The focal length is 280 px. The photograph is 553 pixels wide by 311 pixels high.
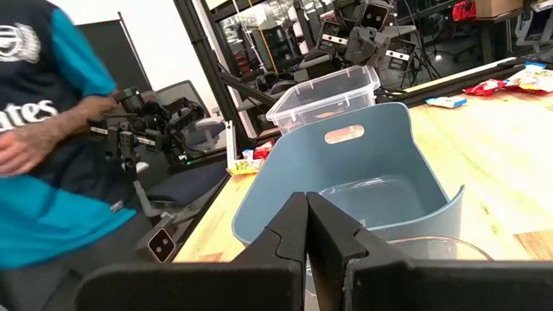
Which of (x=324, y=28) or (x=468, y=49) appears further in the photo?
(x=468, y=49)

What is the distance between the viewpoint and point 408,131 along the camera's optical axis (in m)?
0.377

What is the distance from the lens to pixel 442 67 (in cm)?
327.3

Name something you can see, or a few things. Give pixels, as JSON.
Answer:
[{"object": "teal-sleeved shirt", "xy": [60, 212]}]

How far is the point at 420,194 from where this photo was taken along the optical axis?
36.8cm

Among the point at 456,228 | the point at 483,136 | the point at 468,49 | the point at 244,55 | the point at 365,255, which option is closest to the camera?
the point at 365,255

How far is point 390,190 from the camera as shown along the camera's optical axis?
0.415 m

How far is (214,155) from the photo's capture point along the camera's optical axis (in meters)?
0.878

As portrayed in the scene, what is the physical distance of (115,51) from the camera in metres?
2.220

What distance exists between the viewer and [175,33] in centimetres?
322.9

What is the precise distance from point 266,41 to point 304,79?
2467mm

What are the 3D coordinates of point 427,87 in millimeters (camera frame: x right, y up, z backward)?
(382, 180, -735)

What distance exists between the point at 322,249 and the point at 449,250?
157mm

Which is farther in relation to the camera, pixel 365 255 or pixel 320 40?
pixel 320 40

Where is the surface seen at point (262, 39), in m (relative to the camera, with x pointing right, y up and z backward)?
(-0.246, 1.445, -3.469)

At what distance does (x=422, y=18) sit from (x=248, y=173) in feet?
11.533

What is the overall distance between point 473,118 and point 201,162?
0.720 m

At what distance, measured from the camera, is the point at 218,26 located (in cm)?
364.8
